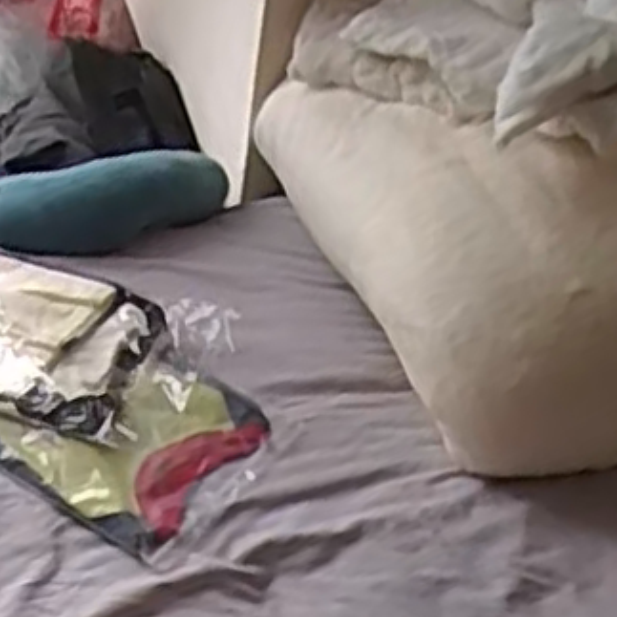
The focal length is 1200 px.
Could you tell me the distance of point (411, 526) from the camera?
3.406ft

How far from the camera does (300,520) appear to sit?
40.59 inches

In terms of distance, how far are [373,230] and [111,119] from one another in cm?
64.2

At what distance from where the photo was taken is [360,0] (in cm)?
129.9

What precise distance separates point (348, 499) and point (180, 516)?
15.1 centimetres

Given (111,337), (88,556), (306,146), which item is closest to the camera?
(88,556)

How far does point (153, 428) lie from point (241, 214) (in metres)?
0.402

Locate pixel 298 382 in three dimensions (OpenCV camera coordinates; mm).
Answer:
(-10, 73, 1170)

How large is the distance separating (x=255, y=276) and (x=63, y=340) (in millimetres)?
244

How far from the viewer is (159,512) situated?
1.006m

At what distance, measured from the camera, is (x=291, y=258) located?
1.346 metres

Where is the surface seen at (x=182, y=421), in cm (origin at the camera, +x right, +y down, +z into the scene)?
(-11.6, 10.4, 109.2)

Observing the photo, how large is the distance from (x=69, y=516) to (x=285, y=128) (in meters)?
0.535

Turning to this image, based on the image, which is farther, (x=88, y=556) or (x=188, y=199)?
(x=188, y=199)

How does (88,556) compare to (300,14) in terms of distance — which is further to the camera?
(300,14)

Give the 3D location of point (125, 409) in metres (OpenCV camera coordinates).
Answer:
(-0.167, 0.092, 1.080)

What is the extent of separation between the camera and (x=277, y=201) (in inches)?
56.13

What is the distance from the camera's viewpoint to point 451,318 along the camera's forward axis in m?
1.041

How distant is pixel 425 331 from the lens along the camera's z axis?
107.2 centimetres

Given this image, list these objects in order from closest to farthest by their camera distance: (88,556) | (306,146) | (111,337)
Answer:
1. (88,556)
2. (111,337)
3. (306,146)

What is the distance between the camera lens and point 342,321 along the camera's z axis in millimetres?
1277

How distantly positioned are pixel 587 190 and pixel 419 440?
0.877ft
